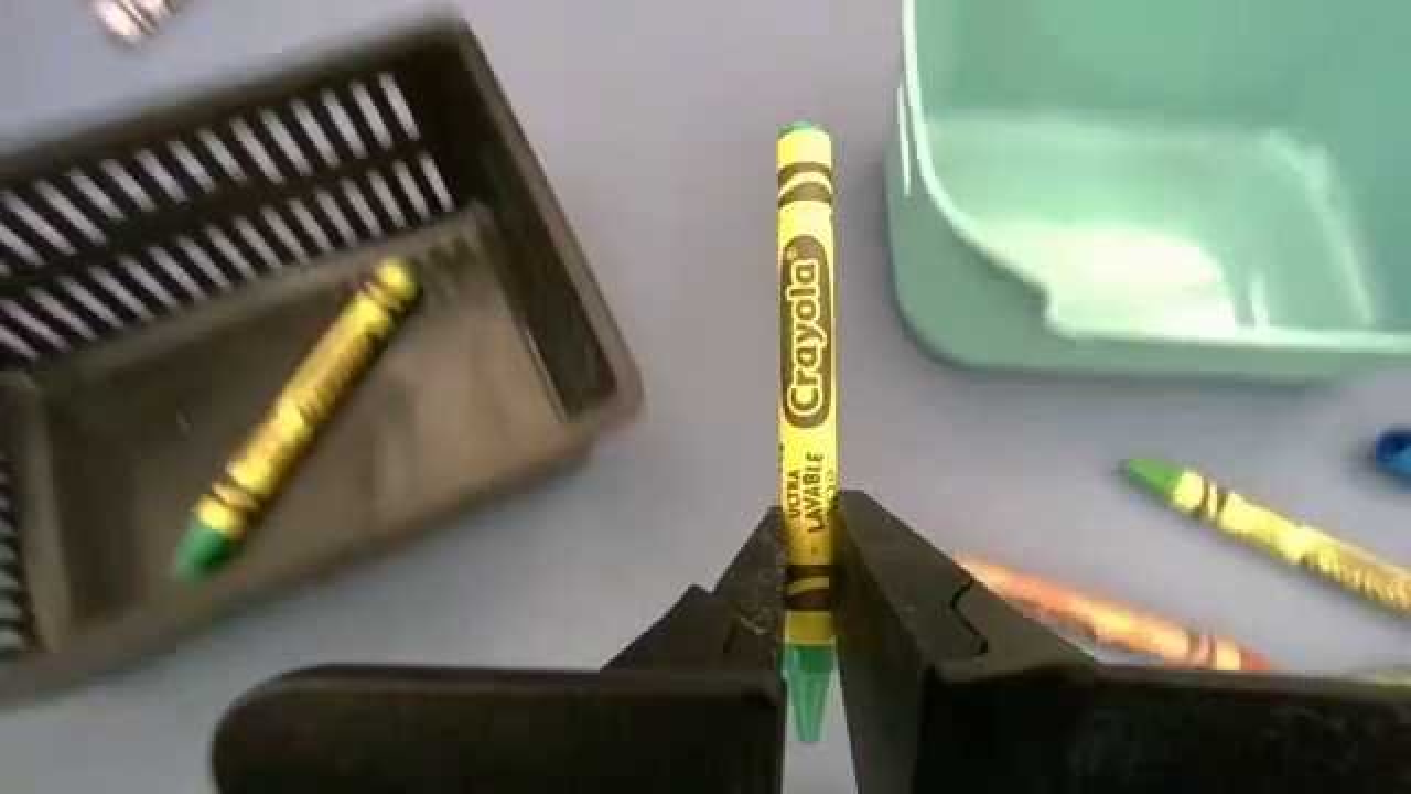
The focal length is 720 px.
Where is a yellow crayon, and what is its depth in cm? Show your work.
Position in the image: (243, 492)
Edge pixels: (177, 576), (407, 269)
Size in pixels = √((407 − 177)² + (576 − 269)²) = 384 px
True size ≈ 9.3 cm
Distance from the camera = focal length × true size ÷ size in pixels = 720 × 9.3 ÷ 384 = 17.4 cm
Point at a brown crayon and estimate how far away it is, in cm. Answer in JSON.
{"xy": [1090, 618], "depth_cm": 16.6}
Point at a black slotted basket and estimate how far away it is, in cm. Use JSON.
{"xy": [203, 219], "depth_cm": 17.5}
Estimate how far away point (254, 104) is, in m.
0.161
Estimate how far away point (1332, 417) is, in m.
0.193
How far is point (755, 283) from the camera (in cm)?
20.5
